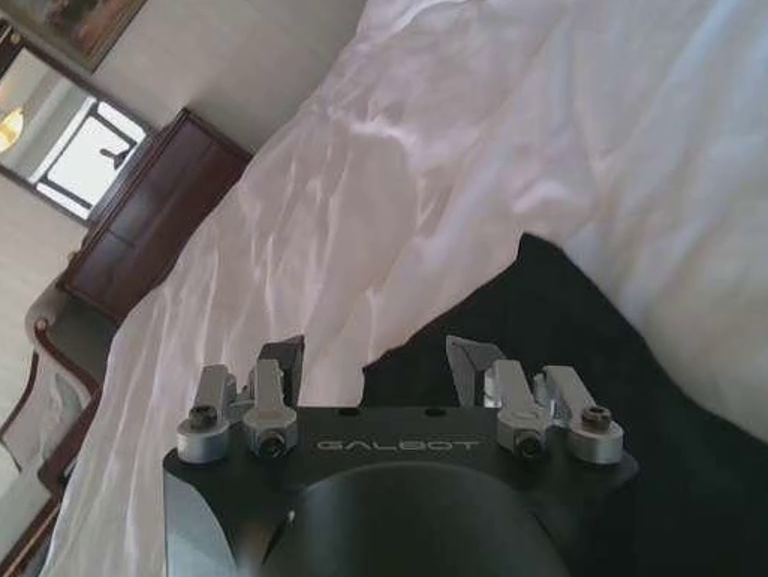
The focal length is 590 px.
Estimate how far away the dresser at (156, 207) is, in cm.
311.0
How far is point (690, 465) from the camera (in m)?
0.219
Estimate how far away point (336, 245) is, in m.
0.671
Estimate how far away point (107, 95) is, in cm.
330.9
